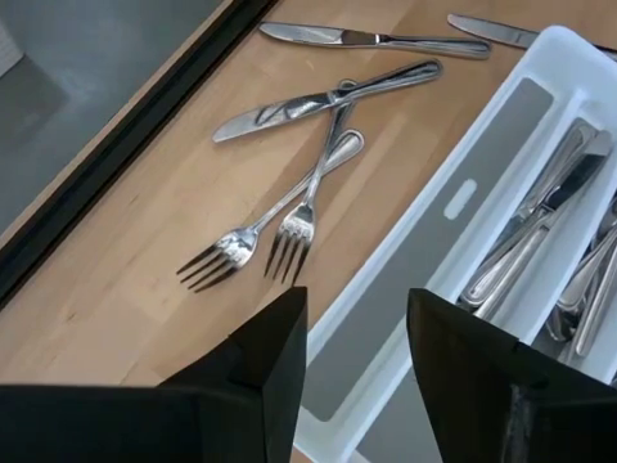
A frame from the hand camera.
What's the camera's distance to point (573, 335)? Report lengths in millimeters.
312
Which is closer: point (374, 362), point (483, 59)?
point (374, 362)
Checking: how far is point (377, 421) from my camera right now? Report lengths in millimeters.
300
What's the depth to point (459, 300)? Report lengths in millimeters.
323
